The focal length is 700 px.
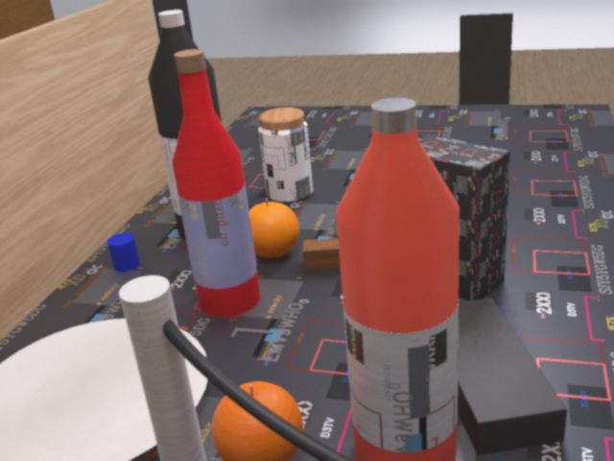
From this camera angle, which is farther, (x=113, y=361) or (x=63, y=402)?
(x=113, y=361)

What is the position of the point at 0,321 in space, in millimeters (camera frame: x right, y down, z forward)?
(-488, 144, 1112)

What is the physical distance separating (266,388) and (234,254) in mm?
229

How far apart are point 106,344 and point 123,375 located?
58mm

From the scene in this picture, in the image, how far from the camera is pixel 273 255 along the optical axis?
918mm

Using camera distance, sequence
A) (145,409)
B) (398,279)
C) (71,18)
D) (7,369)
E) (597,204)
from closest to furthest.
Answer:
(398,279), (145,409), (7,369), (597,204), (71,18)

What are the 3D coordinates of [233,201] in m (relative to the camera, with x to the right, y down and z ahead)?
(-0.080, -0.032, 0.765)

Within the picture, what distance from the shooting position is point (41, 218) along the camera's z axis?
120.0 cm

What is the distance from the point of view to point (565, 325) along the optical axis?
749 mm

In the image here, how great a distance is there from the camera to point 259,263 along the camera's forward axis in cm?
92.8

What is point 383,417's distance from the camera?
544 mm

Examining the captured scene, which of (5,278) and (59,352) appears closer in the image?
(59,352)

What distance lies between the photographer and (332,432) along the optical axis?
63.7 centimetres

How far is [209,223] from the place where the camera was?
765 millimetres

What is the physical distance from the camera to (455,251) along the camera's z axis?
0.496 m

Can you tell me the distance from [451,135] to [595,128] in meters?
0.255

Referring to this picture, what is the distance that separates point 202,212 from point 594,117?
2.860 feet
